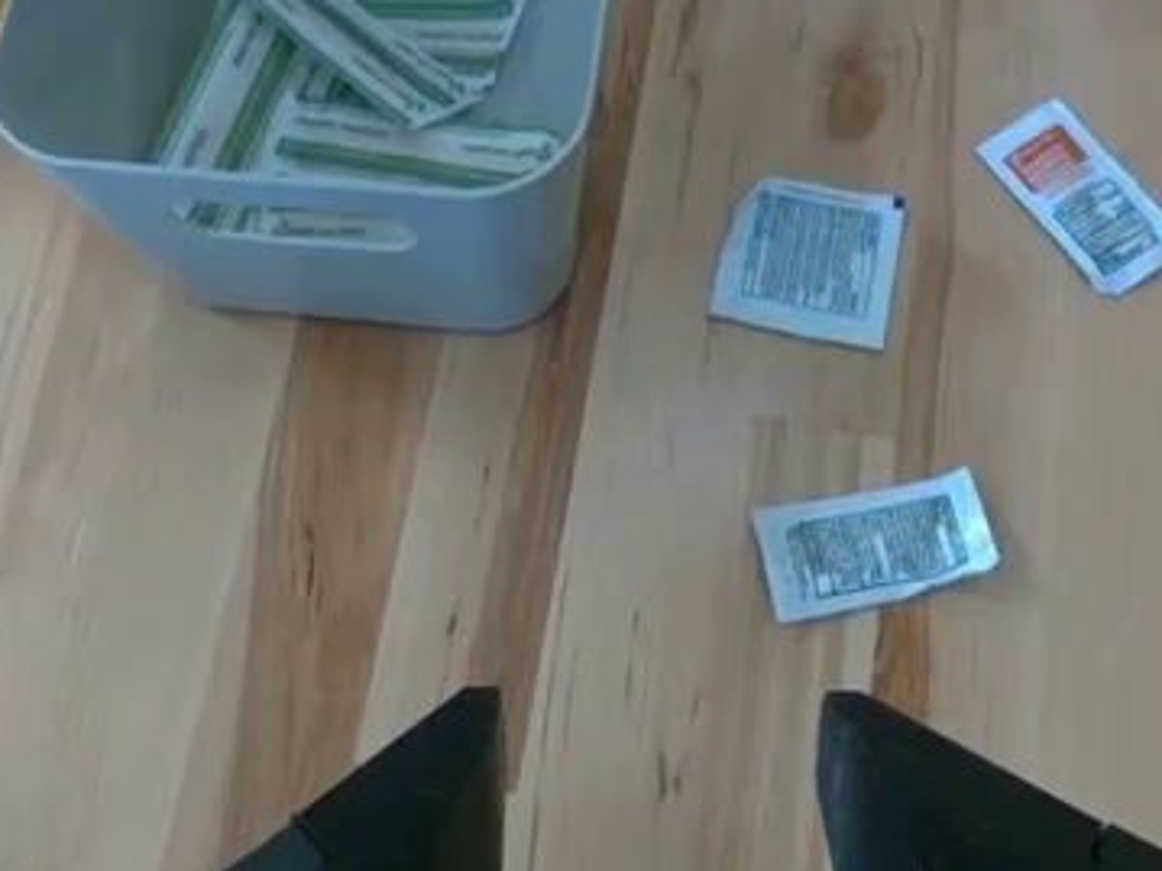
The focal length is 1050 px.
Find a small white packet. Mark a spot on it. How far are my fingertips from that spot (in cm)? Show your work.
Where the fingertips would meet: pixel (678, 747), depth: about 11.0 cm
Small white packet: pixel (814, 247), depth: about 30.8 cm
Ahead = object depth - fingertip depth = 30.8 - 11.0 = 19.8 cm
Right of the fingertips: about 5.9 cm
Down from the fingertips: about -11.2 cm
Distance = sqrt(ahead^2 + right^2 + down^2) = sqrt(19.8^2 + 5.9^2 + (-11.2)^2) = 23.5 cm
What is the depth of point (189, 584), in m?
0.29
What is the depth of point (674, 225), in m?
0.31
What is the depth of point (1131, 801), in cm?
26.7
